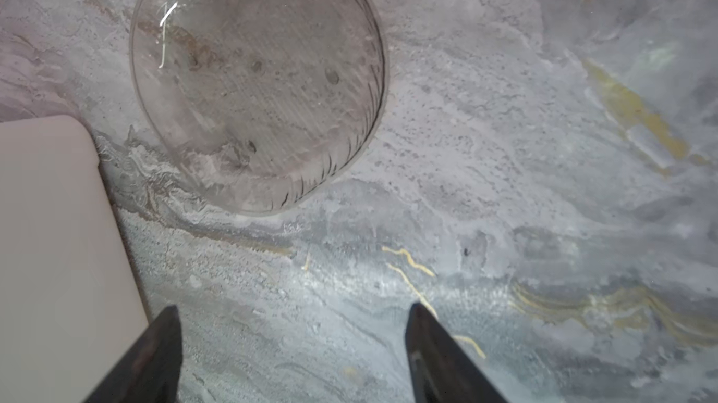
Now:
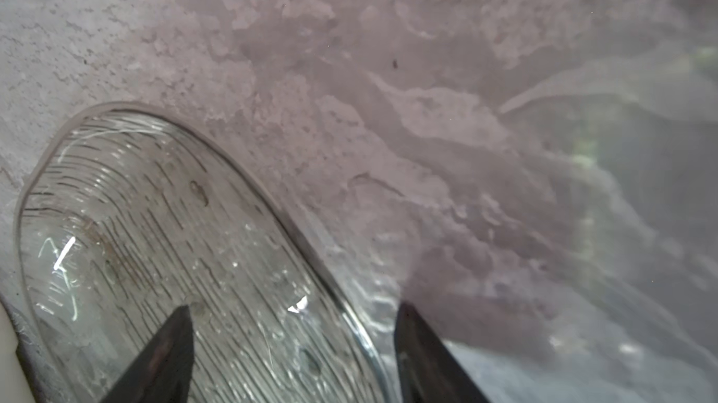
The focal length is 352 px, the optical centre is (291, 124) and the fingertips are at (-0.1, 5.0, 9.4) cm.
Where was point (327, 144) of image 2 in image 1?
out of view
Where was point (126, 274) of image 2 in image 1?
[203, 61]
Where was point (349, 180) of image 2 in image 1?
out of view
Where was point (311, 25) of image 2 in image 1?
out of view
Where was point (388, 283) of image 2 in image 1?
[379, 3]
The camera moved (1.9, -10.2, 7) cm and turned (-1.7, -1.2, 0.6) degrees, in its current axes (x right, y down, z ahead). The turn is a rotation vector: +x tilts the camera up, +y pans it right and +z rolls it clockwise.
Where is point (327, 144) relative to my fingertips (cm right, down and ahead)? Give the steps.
Match in image 1: out of view, so can't triangulate
Depth by eye ≈ 9.6 cm
Right of the camera = (x - centre x) · depth / focal length = (327 - 291) · 9.6 / 352 = 1.0 cm
Down from the camera = (y - centre y) · depth / focal length = (144 - 124) · 9.6 / 352 = 0.5 cm
From the fingertips = (right, down, depth) - fingertips = (1.0, 0.5, 9.6) - (-0.1, 5.0, 9.4) = (1.1, -4.5, 0.2) cm
If I closed now, would that point be between the fingertips? no
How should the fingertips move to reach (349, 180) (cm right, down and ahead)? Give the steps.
Match in image 1: out of view, so can't triangulate
Depth by eye ≈ 9.6 cm
Right of the camera = (x - centre x) · depth / focal length = (349 - 291) · 9.6 / 352 = 1.6 cm
Down from the camera = (y - centre y) · depth / focal length = (180 - 124) · 9.6 / 352 = 1.5 cm
From the fingertips = (right, down, depth) - fingertips = (1.6, 1.5, 9.6) - (-0.1, 5.0, 9.4) = (1.7, -3.5, 0.2) cm
If I closed now, would that point be between the fingertips? no
